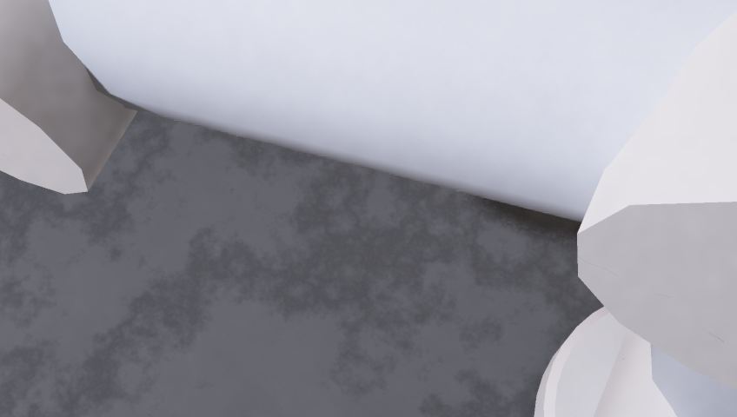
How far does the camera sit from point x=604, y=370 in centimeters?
Measured from the camera, point x=604, y=370 is 40.8 cm away.
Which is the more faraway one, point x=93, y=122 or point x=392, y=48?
Of the pair point x=93, y=122 and point x=392, y=48, the one farther out is point x=93, y=122.
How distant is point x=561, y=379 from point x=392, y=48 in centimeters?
The Euclidean distance from point x=392, y=48 to point x=561, y=379 measures 26.7 cm.
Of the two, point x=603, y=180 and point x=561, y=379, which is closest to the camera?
Weighing point x=603, y=180 against point x=561, y=379 for camera distance, the nearer is point x=603, y=180.
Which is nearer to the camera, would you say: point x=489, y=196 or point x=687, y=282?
From the camera's viewpoint, the closer of point x=489, y=196 and point x=687, y=282 is point x=687, y=282.
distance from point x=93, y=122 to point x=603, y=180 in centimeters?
A string stretched from point x=93, y=122 to point x=603, y=180 would measure 12.0 cm.
